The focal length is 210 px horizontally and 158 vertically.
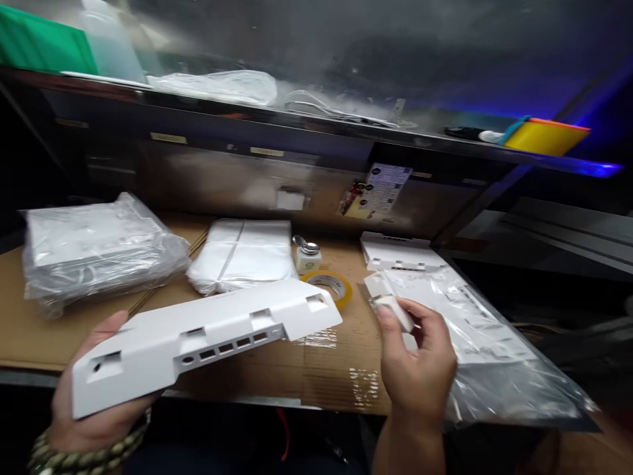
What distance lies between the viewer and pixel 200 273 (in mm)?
396

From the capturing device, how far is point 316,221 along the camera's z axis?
0.66 metres

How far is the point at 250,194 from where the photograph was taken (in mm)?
704

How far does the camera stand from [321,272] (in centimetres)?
45.1

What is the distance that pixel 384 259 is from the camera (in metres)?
0.56

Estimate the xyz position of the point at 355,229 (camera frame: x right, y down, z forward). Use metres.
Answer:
(0.126, -0.035, 0.682)

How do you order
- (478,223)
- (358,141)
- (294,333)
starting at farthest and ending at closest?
(478,223) → (358,141) → (294,333)

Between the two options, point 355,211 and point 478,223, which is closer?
point 355,211

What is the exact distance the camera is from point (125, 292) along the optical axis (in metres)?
0.36

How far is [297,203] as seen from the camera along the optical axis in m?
0.56

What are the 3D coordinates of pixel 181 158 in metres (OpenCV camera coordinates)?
(-0.422, -0.324, 0.621)

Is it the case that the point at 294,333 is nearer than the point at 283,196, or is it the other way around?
the point at 294,333

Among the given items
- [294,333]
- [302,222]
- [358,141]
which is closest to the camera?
[294,333]

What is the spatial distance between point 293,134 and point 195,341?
566mm

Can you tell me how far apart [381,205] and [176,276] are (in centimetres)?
54.7

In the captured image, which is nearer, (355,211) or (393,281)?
(393,281)

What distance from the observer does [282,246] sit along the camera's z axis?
0.52 meters

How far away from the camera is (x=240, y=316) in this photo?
0.670 feet

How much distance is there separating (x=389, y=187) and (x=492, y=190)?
0.938ft

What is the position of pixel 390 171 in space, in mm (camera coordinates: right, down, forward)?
(177, -212, 511)

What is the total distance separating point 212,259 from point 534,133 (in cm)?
66.1

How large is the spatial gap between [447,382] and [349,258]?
41.7 cm

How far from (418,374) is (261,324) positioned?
0.15 metres
